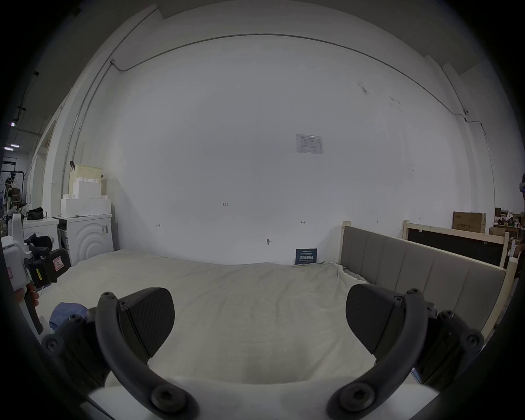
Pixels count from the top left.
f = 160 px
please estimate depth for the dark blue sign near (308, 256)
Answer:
I'd estimate 47.0 in.
